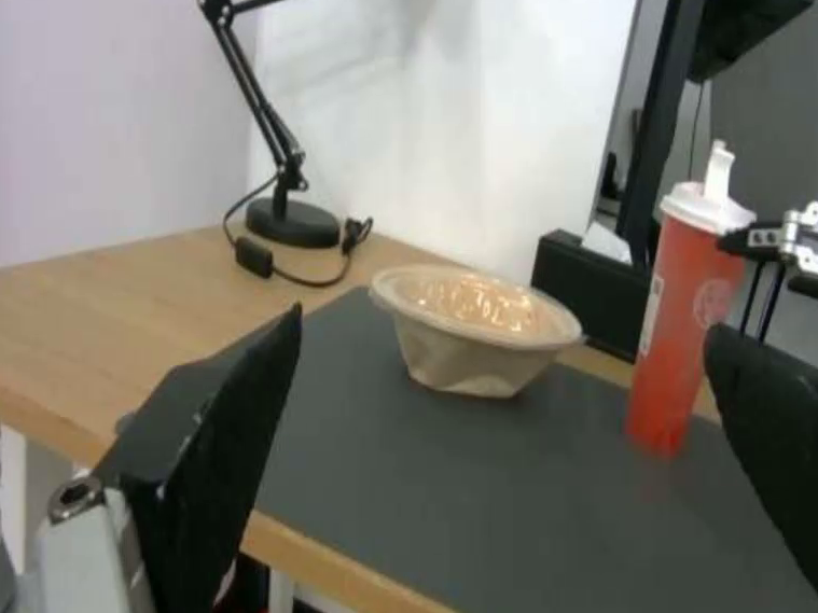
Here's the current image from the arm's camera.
Query: How broad is the beige pulp bowl?
A: 11.2 inches
B: 6.2 inches
Result: B: 6.2 inches
Query: Which has the lower depth value, the desk lamp @ 279,219 or the beige pulp bowl?
A: the desk lamp
B: the beige pulp bowl
Result: B: the beige pulp bowl
